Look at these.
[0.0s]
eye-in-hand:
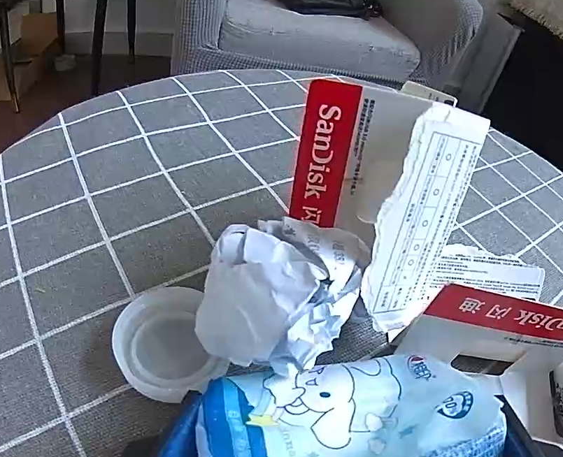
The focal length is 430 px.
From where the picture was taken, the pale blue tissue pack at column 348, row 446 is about 93 mm away.
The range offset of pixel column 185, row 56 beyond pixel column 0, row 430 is 803 mm.
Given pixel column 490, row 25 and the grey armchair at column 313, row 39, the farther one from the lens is pixel column 490, row 25.
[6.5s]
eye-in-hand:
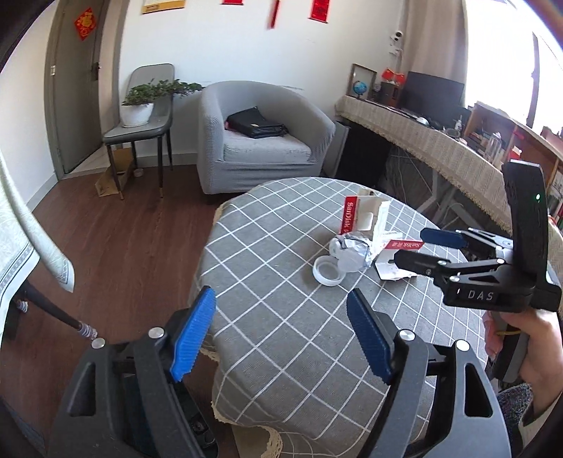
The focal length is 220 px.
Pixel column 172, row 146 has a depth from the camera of 1405 mm.
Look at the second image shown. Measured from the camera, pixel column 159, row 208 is 1106 mm away.
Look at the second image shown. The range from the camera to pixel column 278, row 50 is 1132 mm.
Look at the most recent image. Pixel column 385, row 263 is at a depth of 282 mm.
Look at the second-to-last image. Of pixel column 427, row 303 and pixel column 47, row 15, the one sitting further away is pixel column 47, row 15.
